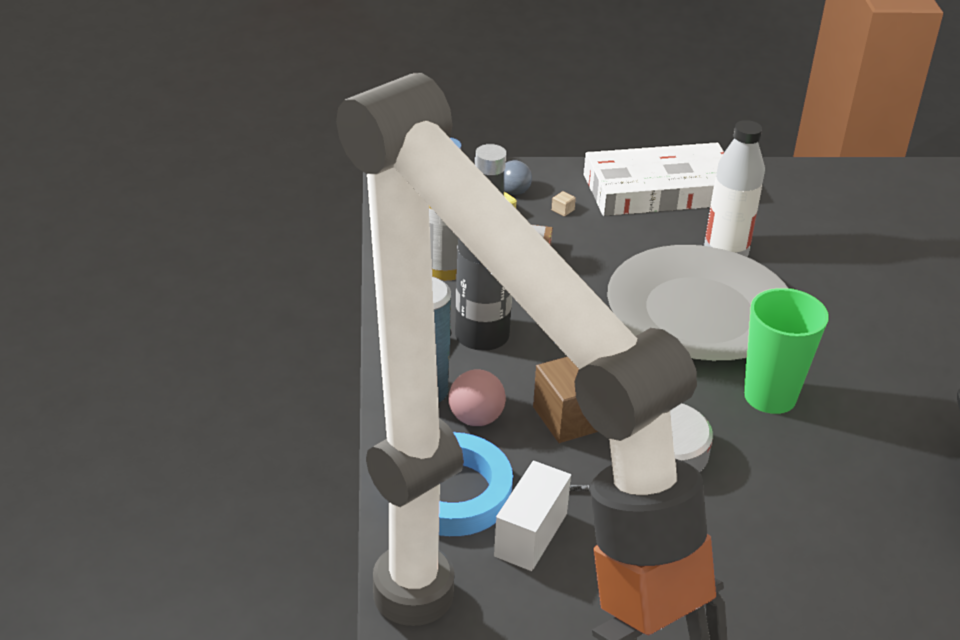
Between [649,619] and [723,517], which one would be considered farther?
[723,517]

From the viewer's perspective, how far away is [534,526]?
4.028 feet

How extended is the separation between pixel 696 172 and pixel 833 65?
3.285 feet

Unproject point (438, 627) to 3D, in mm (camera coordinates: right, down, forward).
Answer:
(-36, 266, 1202)

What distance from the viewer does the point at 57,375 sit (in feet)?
8.24

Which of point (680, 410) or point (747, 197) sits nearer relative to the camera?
point (680, 410)

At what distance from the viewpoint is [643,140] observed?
10.588 ft

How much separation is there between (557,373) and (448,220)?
48.3 centimetres

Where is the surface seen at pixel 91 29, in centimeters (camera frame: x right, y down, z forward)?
(-99.5, -74.4, 355.6)

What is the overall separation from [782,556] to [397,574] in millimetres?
362

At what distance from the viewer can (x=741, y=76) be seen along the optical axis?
3.49 m

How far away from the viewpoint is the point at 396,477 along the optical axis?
1.09 meters

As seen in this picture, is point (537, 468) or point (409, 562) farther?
point (537, 468)

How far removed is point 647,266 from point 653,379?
74.4 centimetres

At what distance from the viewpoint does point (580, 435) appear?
4.568 feet

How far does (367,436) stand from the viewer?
1.39 m

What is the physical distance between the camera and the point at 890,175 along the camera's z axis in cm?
180.5
